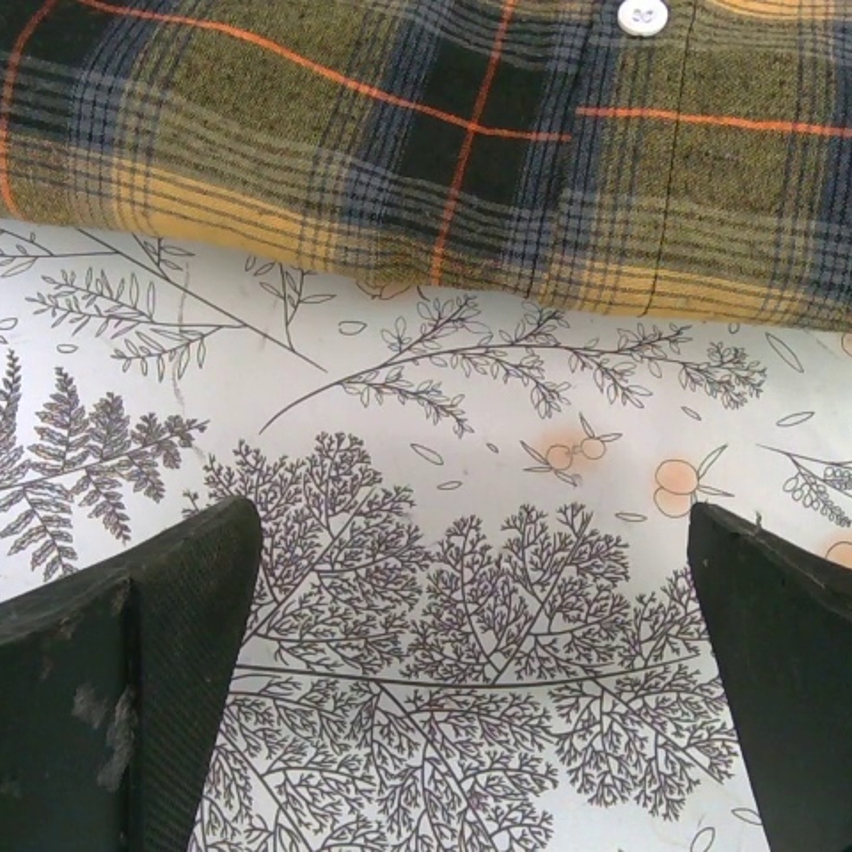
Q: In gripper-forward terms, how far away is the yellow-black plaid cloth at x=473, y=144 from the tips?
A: 3.2 in
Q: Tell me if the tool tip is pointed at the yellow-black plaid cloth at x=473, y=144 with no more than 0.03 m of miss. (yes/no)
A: no
